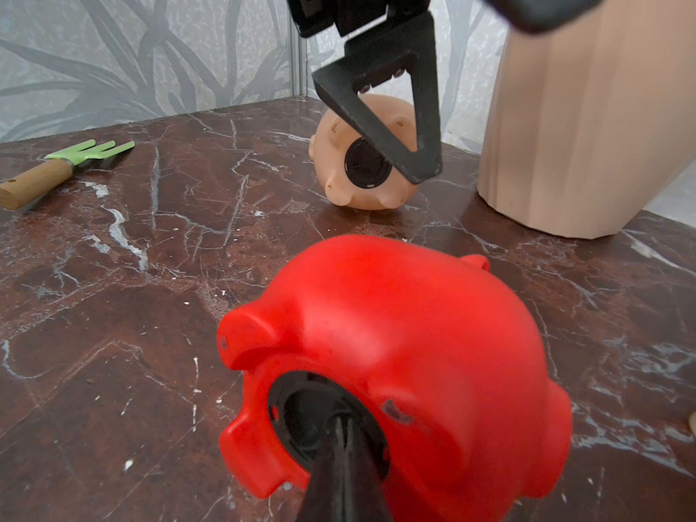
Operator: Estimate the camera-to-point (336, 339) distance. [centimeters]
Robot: around 8.0 cm
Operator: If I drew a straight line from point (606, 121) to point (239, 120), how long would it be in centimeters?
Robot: around 51.7 cm
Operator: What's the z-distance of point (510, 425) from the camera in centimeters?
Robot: around 7.5 cm
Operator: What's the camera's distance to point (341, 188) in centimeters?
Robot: around 27.4 cm
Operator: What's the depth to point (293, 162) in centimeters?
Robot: around 41.1 cm
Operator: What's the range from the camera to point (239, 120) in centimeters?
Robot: around 53.1 cm
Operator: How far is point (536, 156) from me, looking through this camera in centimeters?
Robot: around 27.4 cm
